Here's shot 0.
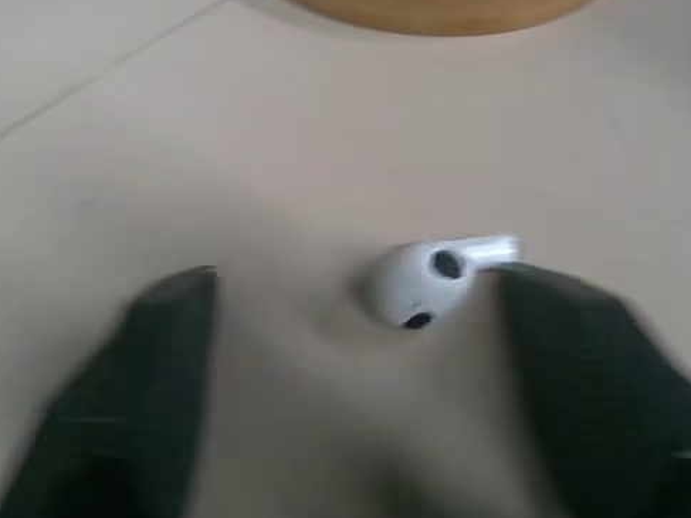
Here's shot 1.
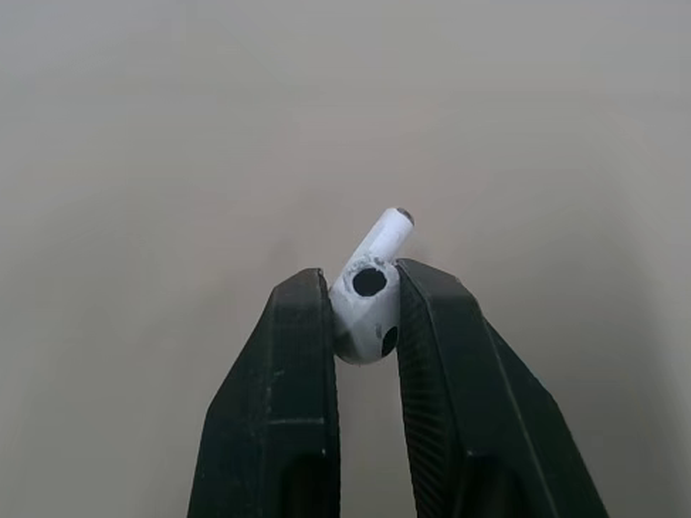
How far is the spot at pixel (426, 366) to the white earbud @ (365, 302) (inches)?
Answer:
0.8
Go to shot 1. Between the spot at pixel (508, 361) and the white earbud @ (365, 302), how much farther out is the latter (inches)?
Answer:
0.9
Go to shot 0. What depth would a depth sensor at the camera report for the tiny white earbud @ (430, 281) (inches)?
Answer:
3.7
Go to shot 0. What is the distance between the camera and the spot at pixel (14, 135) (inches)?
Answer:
5.5
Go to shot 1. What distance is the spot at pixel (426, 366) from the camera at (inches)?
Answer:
2.8
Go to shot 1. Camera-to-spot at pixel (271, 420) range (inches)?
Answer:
2.5
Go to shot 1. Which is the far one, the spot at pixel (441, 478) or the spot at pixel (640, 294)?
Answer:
spot at pixel (640, 294)
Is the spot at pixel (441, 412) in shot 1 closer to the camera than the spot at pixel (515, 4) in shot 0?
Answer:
yes
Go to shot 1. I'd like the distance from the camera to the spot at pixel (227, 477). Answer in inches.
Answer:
2.4
